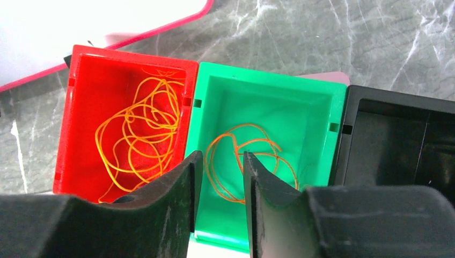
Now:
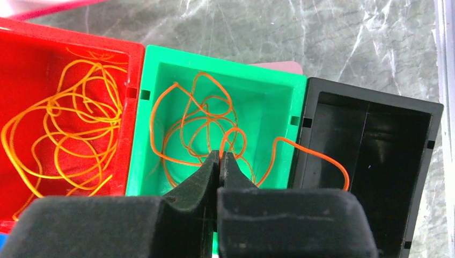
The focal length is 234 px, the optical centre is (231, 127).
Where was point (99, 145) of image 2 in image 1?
[161, 148]
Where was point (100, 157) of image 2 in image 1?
[161, 158]
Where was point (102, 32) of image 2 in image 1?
[168, 54]
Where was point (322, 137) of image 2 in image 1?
[372, 148]
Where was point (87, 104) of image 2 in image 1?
[154, 113]
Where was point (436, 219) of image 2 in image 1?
out of view
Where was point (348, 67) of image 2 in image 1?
[402, 75]
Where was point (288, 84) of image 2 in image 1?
[327, 92]
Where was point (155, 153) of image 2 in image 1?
[205, 155]
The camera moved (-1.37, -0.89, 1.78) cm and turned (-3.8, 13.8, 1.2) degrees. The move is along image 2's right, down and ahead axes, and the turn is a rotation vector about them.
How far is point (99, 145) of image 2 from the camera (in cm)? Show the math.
In image 1: (161, 148)
Lens distortion: small
With the camera's turn undone = (161, 148) rotated by (3.8, -13.8, -1.2) degrees = (94, 136)
Shift in y = 136 - 145 = -9 px, too small to triangulate
Estimated depth ~ 23.5 cm
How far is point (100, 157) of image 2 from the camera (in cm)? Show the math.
In image 1: (161, 158)
Lens distortion: small
With the camera's turn undone = (161, 158) rotated by (3.8, -13.8, -1.2) degrees = (95, 147)
Shift in y = 147 - 157 = -10 px
Pixels from centre = 147 - 127 = 20 px
Depth = (focal length * move down - pixels from centre * move ahead) / shift = (234 * (-0.89) - 20 * 1.78) / (-10) = (-208.26 - 35.6) / (-10) = -243.86 / (-10) = 24.4 cm
